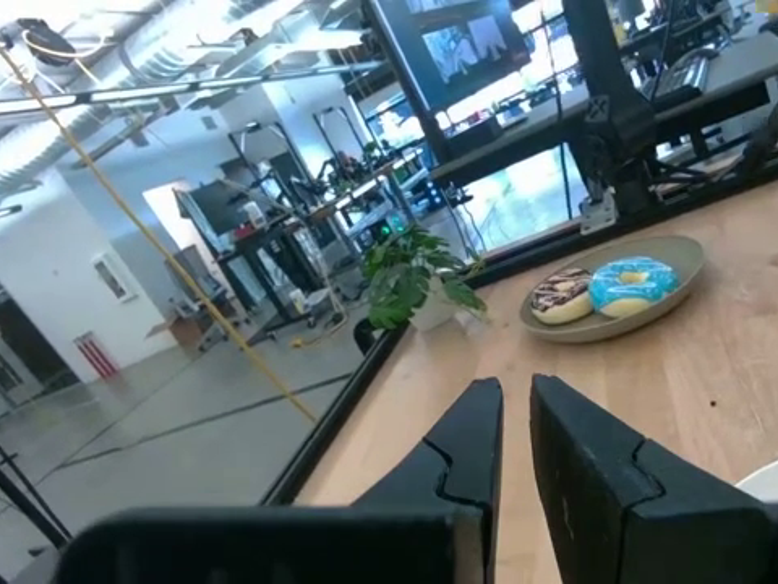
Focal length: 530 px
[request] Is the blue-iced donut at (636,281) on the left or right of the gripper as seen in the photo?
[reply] right
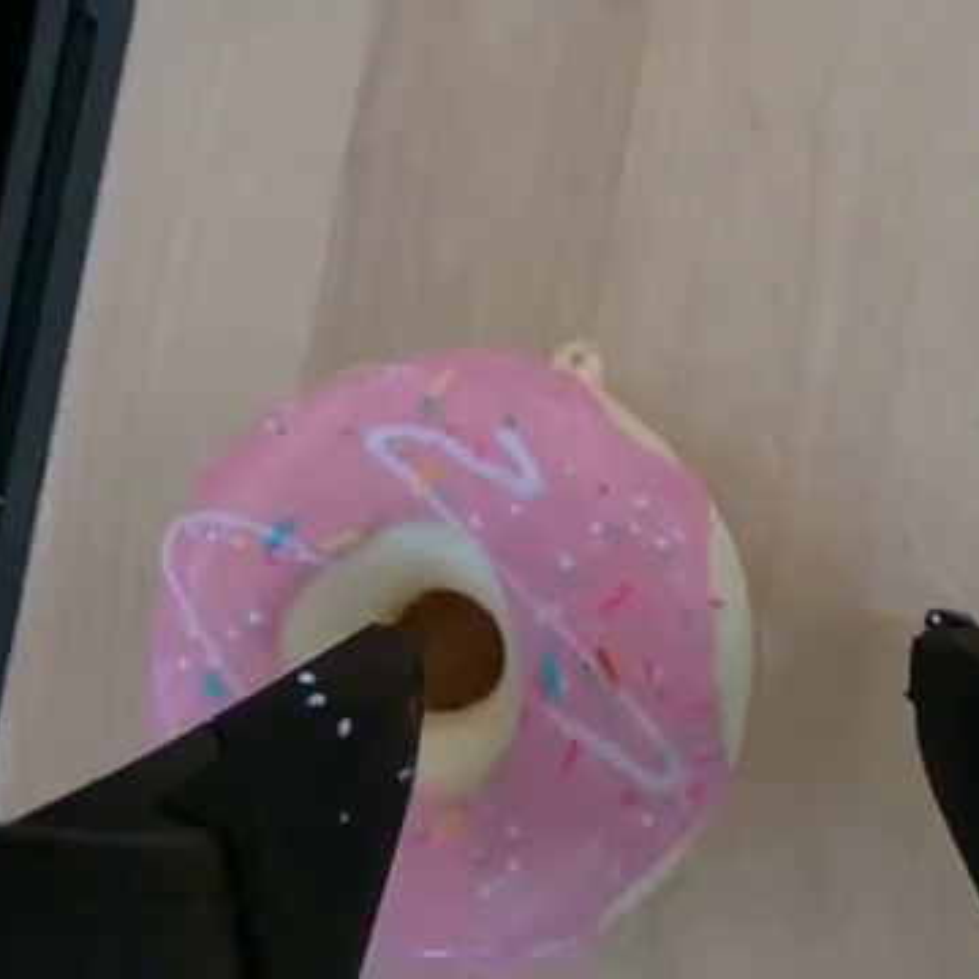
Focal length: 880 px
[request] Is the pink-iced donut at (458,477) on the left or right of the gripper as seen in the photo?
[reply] left
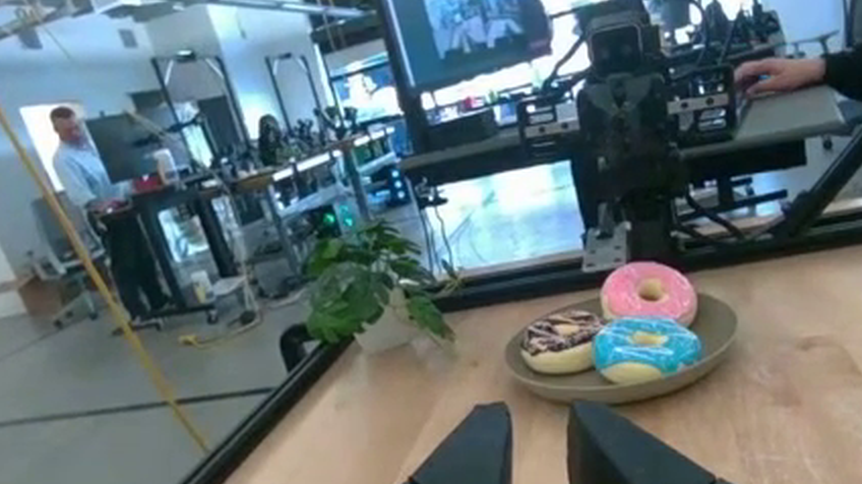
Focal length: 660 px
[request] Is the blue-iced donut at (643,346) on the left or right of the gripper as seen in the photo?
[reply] right
